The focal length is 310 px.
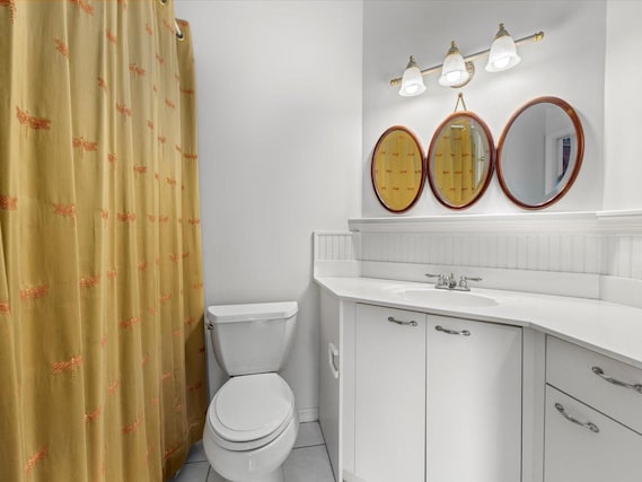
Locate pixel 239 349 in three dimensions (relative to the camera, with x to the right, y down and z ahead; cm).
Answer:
(-42, 56, 159)

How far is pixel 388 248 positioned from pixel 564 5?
146 centimetres

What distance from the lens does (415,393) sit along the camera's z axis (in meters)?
1.27

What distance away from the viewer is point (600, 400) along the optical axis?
2.80 feet

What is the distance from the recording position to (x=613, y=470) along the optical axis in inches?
32.2

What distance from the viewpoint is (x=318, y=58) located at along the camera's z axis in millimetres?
1936

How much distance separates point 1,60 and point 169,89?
100cm

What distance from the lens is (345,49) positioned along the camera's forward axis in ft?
6.44

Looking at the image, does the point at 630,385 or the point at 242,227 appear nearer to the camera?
the point at 630,385

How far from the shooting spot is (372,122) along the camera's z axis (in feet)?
6.49

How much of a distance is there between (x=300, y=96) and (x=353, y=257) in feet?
3.56

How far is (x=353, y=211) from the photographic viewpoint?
6.64ft

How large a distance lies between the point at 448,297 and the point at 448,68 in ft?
3.95

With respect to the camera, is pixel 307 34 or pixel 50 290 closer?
pixel 50 290

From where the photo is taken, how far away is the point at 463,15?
67.4 inches

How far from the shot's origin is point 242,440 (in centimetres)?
114

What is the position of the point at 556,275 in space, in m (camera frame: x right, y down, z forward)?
(1.14, 0.17, 1.46)

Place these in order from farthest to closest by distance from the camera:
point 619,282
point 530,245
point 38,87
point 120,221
point 530,245
point 619,282
point 120,221
point 38,87

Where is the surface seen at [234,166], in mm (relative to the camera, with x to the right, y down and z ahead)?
(-529, -453, 1870)

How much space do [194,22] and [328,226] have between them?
145 cm

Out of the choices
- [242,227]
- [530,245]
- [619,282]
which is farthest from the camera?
[242,227]

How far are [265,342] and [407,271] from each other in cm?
93
